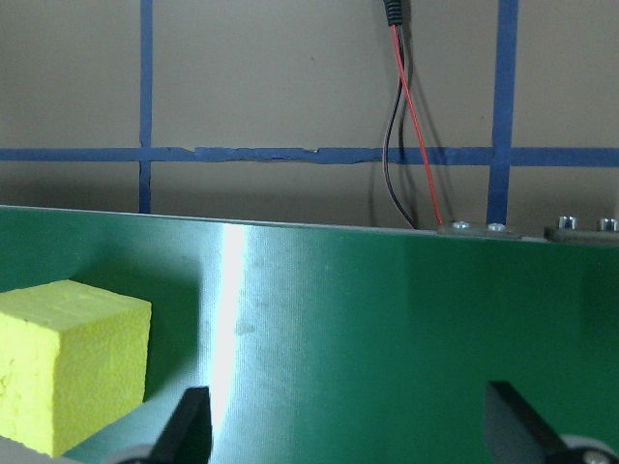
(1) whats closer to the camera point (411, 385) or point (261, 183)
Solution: Point (411, 385)
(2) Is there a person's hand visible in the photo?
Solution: No, there is not.
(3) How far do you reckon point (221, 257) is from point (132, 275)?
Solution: 2 inches
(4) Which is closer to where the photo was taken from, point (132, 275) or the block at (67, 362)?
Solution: The block at (67, 362)
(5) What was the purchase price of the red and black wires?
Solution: The photo does not show what the wires cost.
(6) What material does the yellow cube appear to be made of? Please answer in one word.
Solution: Foam
